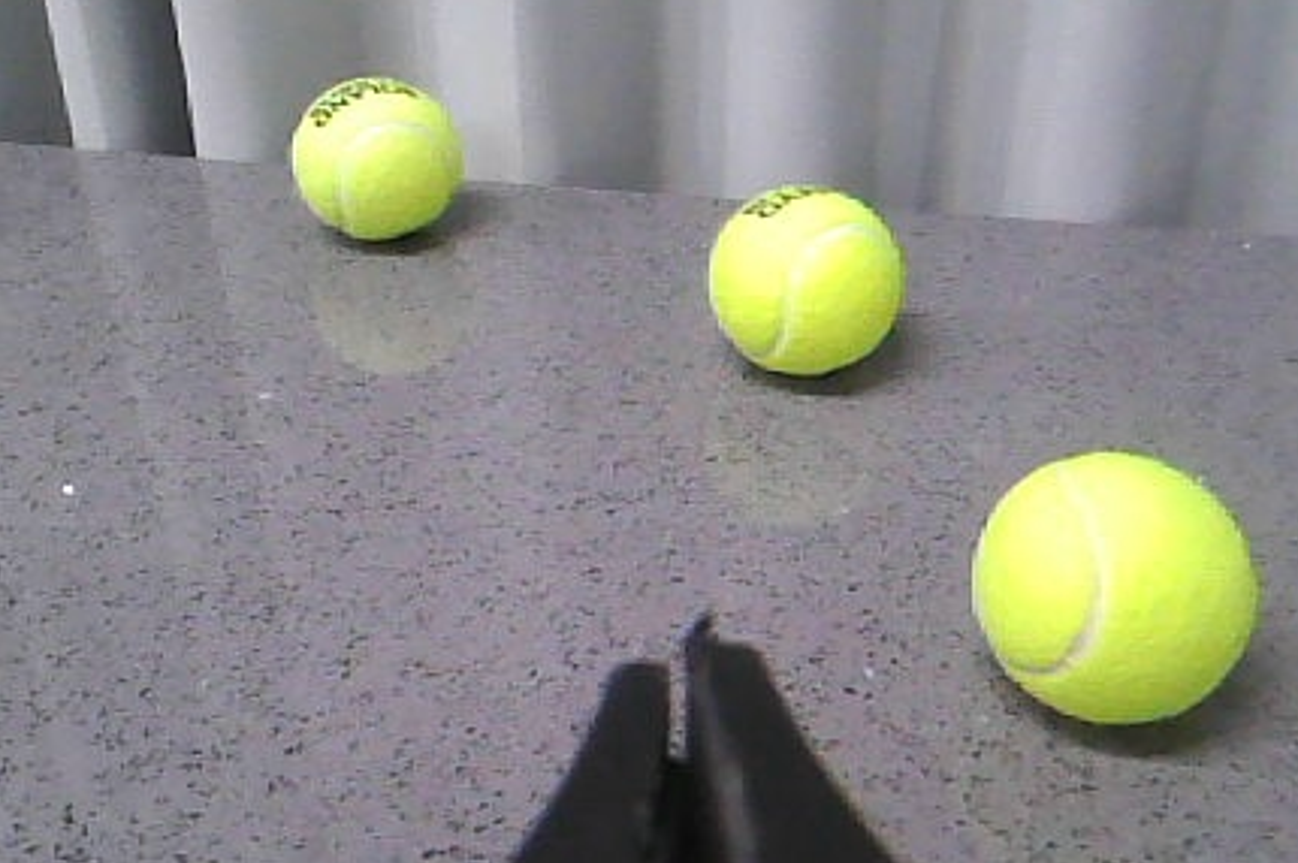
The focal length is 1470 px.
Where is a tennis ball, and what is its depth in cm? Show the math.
Position in the image: (1115, 586)
Endpoints: (973, 588), (1257, 588)
Size in the image = 1257 - 973 = 284 px
Actual size ≈ 6.6 cm
Depth = focal length × actual size / size in the image = 1470 × 6.6 / 284 = 34.2 cm
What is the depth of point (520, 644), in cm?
39.9
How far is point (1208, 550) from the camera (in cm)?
34.9
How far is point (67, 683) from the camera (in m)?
0.387
